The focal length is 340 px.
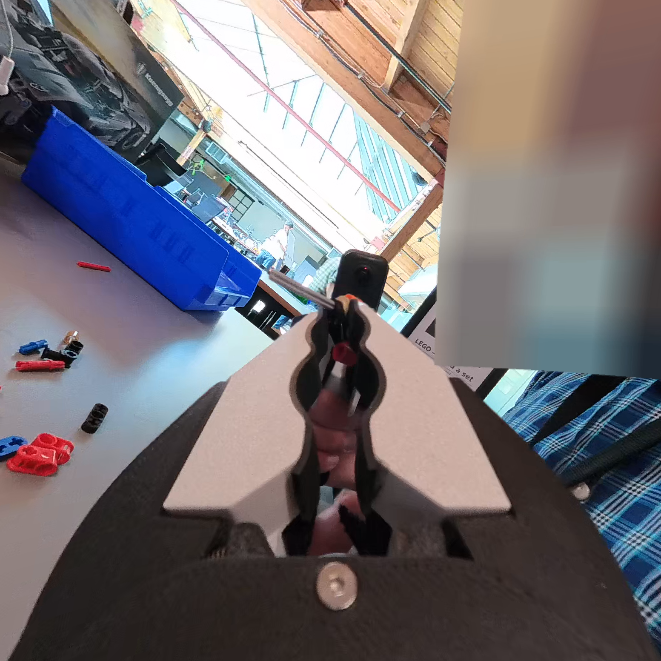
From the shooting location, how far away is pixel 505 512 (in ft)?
0.197

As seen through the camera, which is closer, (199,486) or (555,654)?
(555,654)

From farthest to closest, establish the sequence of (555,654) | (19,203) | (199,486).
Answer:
(19,203) → (199,486) → (555,654)

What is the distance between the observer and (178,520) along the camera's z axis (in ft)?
0.199

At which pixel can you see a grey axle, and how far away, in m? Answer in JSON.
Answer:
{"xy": [300, 288], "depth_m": 0.137}

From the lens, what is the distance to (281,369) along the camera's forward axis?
0.098 metres

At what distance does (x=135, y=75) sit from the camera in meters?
0.593

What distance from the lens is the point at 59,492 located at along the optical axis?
14.2 centimetres

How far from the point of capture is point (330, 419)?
0.775ft

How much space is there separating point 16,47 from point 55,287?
0.411 meters

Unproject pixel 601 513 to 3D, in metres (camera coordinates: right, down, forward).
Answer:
(0.134, 0.091, 0.160)

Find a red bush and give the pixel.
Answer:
(342, 353)

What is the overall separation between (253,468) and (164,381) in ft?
0.798

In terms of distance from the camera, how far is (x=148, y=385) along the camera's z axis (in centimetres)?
25.9

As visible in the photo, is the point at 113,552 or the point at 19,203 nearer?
the point at 113,552

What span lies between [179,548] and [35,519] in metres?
0.116

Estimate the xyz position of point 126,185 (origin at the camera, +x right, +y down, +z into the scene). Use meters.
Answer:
(-0.258, -0.179, 0.456)

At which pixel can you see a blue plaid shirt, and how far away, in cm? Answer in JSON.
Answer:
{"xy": [638, 514], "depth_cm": 14.7}

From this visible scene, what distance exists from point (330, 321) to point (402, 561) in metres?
0.102

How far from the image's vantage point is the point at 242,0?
4.085 meters
